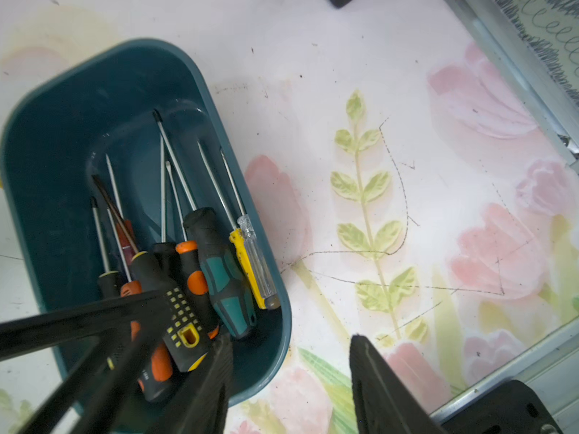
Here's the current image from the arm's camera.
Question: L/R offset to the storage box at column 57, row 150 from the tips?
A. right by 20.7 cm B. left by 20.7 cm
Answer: B.

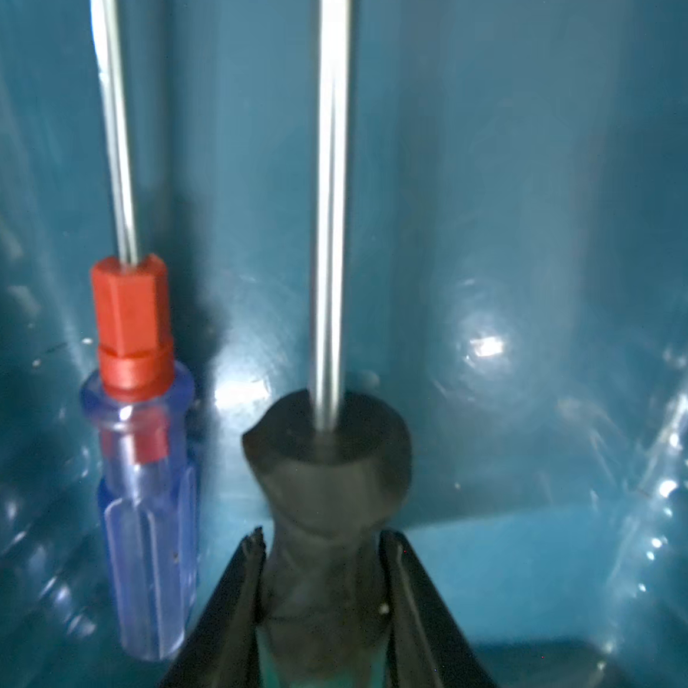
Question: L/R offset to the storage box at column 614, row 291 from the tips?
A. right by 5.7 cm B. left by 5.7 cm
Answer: A.

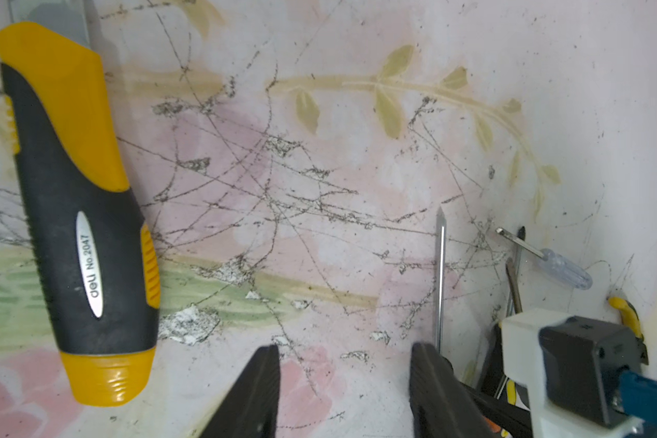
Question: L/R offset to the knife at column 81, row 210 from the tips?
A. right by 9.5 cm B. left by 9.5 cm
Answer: B.

